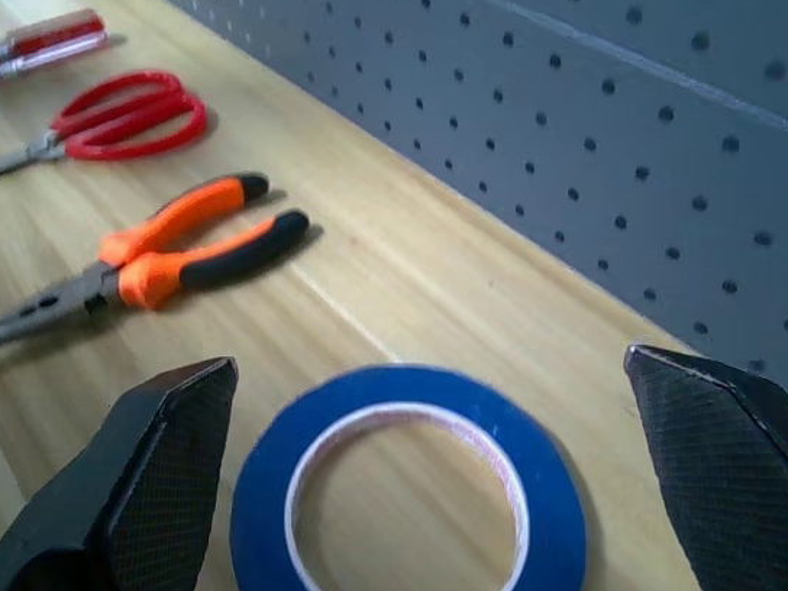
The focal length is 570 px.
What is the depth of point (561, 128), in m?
0.238
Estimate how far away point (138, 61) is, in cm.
40.4
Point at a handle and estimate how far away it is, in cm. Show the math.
Location: (154, 275)
Opposite edges: (121, 293), (307, 221)
Apparent size = √((307 - 121)² + (293 - 221)²) = 199 px
True size ≈ 9.1 cm
Distance = focal length × true size / apparent size = 570 × 9.1 / 199 = 26.1 cm
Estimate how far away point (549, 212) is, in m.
0.267
